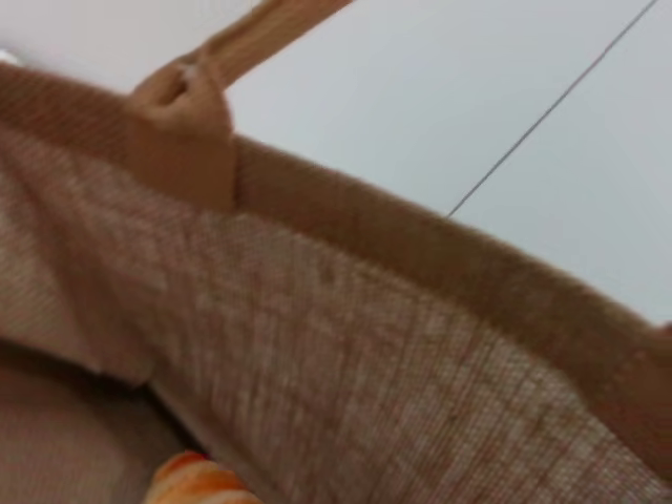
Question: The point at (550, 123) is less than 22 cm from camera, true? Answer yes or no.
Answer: no

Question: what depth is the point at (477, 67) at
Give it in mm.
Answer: 538 mm

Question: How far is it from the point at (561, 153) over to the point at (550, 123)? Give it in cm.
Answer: 3.1 cm

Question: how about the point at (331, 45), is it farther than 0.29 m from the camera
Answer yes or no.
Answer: yes

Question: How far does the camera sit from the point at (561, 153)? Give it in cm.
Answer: 49.3 cm

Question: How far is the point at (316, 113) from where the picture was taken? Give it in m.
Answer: 0.597 m

